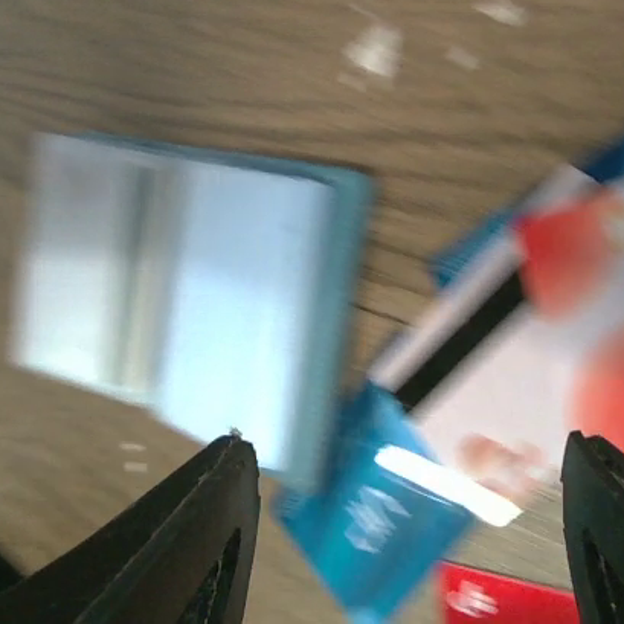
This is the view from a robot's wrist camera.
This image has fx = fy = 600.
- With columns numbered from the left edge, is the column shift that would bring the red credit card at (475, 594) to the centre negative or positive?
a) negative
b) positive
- a
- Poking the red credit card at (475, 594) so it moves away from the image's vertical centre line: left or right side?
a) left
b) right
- a
